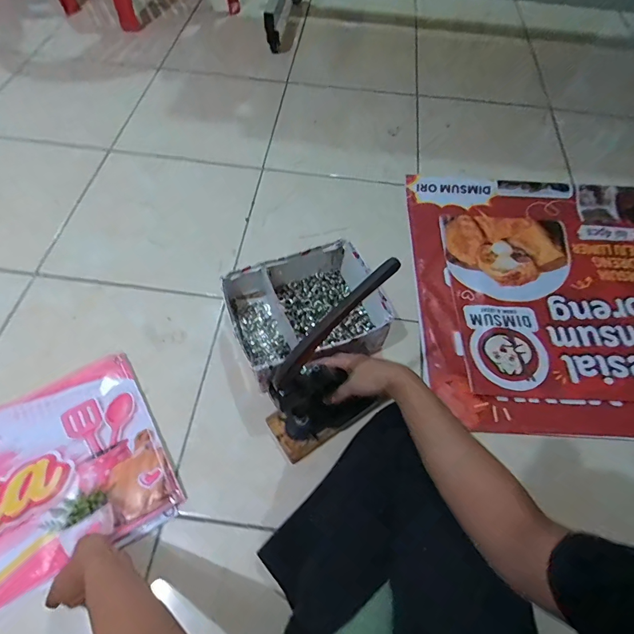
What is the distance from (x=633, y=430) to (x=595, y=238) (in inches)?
17.70

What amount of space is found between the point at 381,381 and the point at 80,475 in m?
0.50

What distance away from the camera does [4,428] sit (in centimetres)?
66.2

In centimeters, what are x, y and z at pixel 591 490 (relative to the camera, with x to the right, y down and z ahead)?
(45.9, 29.0, 66.1)

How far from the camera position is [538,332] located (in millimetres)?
792

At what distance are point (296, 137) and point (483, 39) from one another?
862 mm

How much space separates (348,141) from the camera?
105.7cm

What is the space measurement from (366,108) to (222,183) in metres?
0.47

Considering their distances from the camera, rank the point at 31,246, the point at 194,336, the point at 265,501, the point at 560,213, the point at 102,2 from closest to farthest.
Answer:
the point at 265,501
the point at 194,336
the point at 31,246
the point at 560,213
the point at 102,2

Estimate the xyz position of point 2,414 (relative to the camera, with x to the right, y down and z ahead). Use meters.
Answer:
(-0.540, 0.167, 0.676)

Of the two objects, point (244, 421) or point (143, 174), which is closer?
point (244, 421)

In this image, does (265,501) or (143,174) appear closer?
(265,501)

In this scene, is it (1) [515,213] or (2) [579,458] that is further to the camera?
(1) [515,213]

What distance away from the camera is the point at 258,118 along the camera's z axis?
1193 millimetres

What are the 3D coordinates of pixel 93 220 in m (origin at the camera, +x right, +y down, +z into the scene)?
(-0.524, -0.227, 0.926)

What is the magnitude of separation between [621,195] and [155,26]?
155.2 cm

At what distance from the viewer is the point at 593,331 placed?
2.628ft

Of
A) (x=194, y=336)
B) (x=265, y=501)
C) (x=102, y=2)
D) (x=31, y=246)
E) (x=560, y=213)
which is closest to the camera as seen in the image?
(x=265, y=501)

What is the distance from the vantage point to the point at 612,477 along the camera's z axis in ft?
2.19

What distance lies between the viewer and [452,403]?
0.71 m

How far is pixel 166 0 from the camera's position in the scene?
1494mm

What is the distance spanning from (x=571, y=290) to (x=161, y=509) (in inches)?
35.63

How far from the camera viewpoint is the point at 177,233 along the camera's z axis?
2.979 feet
